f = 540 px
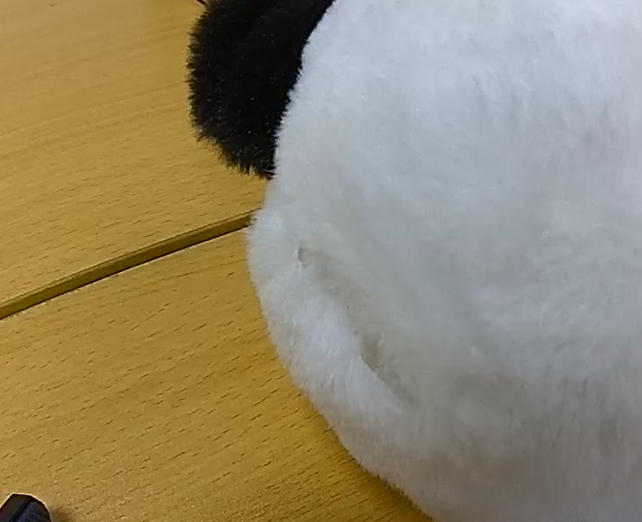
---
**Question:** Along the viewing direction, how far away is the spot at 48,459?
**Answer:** 11.5 centimeters

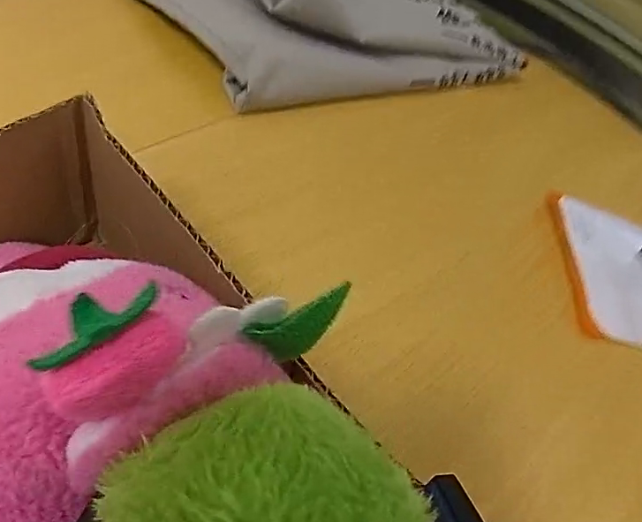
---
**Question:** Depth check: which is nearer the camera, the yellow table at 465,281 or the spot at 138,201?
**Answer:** the spot at 138,201

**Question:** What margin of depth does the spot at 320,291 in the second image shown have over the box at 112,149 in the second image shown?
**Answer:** 8.4 centimeters

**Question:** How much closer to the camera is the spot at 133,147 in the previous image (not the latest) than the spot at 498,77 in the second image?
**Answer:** 29.4 centimeters

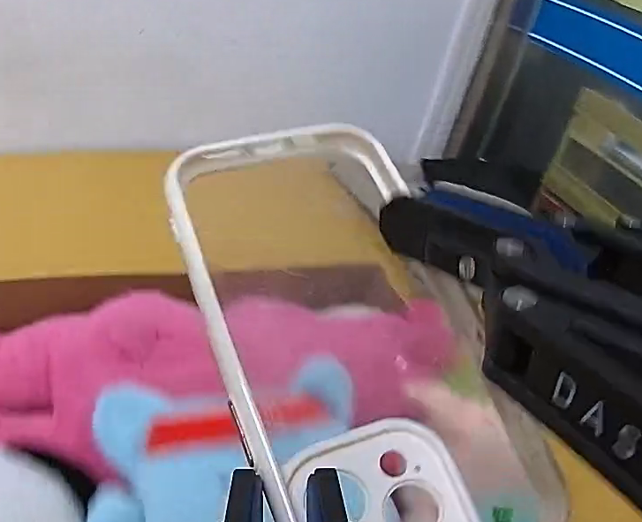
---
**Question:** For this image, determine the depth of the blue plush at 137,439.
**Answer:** 21.6 centimeters

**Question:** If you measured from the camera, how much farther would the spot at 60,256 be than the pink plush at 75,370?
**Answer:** 26.0 centimeters

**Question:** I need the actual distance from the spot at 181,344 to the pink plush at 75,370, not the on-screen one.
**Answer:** 6.6 centimeters

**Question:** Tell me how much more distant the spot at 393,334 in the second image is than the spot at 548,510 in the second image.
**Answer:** 5.0 centimeters

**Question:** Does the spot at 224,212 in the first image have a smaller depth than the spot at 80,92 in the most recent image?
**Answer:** yes

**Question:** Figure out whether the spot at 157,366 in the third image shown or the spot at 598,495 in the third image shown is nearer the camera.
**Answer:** the spot at 157,366 in the third image shown

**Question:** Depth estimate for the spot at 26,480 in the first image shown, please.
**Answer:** 11.0 centimeters

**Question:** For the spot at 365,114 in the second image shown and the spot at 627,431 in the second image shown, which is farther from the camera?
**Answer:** the spot at 365,114 in the second image shown

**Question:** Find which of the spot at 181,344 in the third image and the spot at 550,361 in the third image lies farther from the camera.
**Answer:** the spot at 181,344 in the third image

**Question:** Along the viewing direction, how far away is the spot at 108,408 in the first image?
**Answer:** 12.6 centimeters

